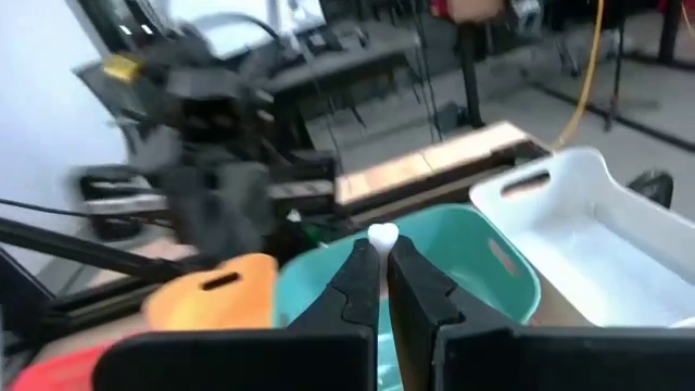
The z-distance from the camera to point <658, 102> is 6.6 ft.
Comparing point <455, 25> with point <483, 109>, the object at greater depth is point <483, 109>.
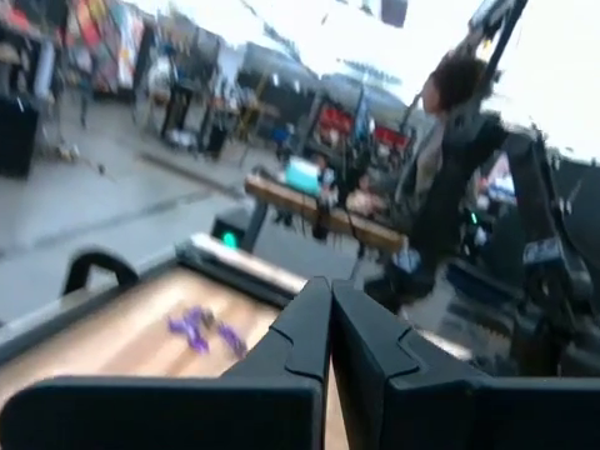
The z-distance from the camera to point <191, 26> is 17.8 ft.
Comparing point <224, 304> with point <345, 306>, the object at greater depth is point <224, 304>.
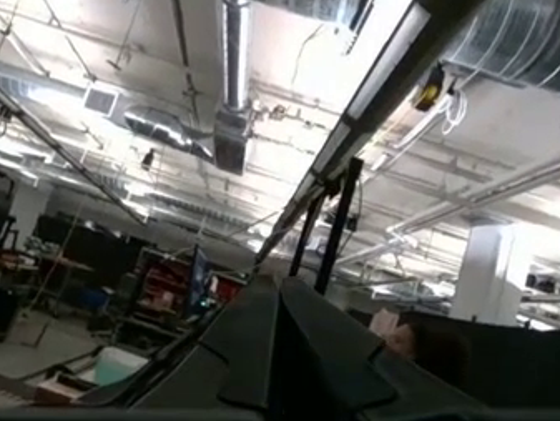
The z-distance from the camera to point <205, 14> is 11.9 ft.
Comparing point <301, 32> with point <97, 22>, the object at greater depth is point <97, 22>.
